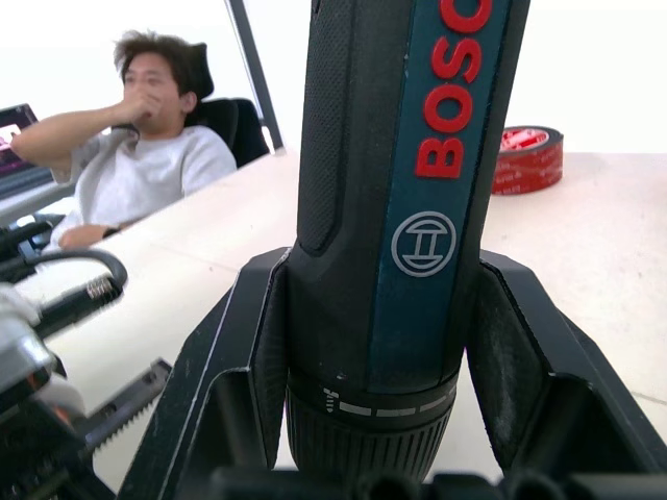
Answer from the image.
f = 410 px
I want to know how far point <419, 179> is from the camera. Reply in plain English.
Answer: That's 6.3 cm.
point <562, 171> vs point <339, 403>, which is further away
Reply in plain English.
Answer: Point <562, 171> is farther.
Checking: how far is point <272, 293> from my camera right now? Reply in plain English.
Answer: The camera is 7.3 cm from point <272, 293>.
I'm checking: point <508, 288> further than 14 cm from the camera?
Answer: no
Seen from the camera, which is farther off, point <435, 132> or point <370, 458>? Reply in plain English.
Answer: It would be point <370, 458>.
